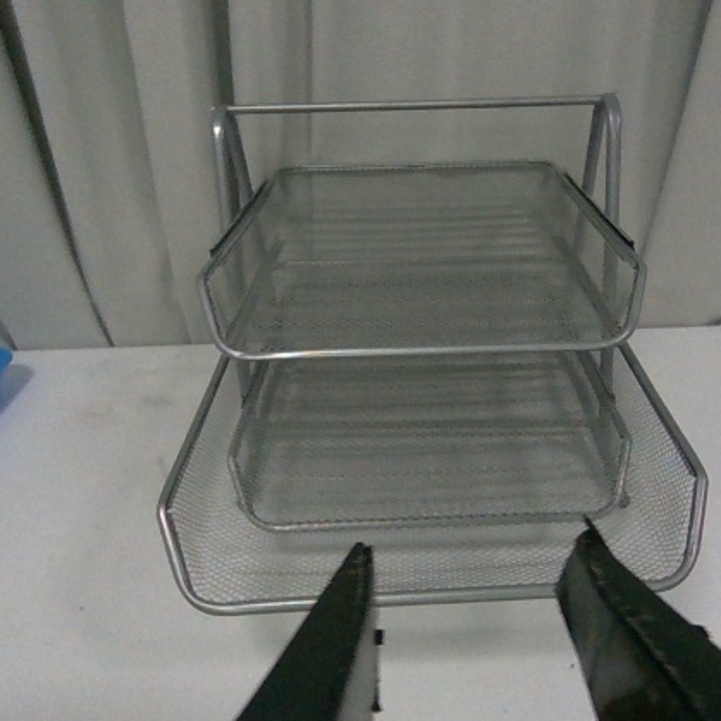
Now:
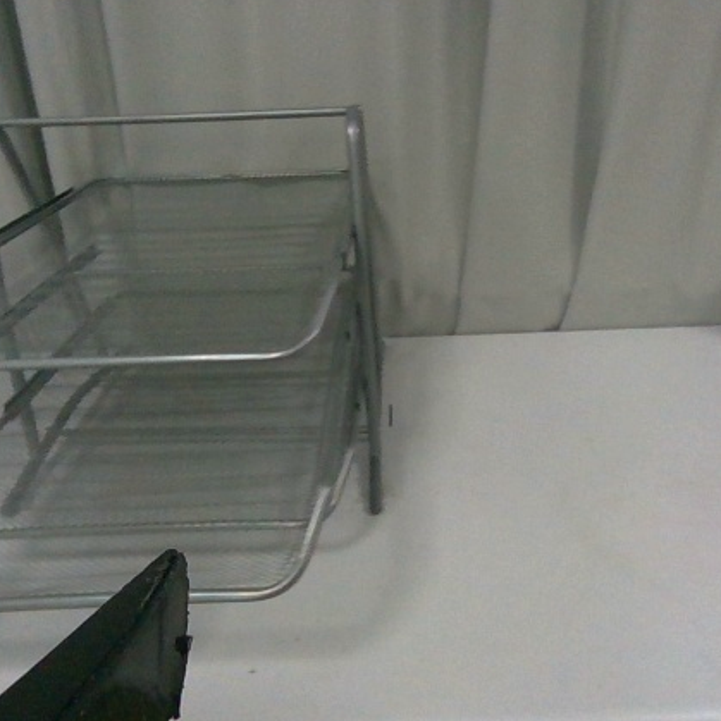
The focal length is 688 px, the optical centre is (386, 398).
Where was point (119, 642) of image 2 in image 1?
on the gripper
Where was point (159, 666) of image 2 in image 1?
on the gripper
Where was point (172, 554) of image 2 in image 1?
on the gripper
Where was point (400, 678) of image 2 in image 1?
hidden
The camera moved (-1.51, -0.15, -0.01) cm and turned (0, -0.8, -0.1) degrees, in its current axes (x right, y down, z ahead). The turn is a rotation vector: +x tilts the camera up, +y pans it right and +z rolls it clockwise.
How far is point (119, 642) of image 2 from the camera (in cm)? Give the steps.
In image 1: it moves with the camera, so can't triangulate
Estimated depth ≈ 7.8 cm
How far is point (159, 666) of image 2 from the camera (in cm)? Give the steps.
In image 1: it moves with the camera, so can't triangulate
Estimated depth ≈ 8.7 cm
